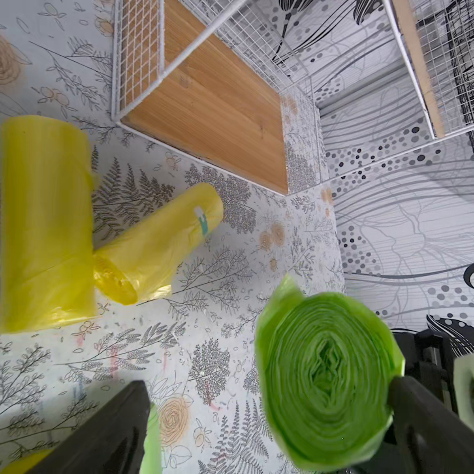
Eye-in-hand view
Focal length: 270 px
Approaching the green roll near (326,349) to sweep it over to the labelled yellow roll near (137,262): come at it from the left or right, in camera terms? right
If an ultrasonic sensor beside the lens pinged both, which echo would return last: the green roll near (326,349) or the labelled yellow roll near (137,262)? the labelled yellow roll
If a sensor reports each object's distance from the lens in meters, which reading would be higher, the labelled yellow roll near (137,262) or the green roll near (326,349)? the labelled yellow roll
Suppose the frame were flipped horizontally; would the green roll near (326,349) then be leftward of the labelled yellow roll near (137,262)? yes
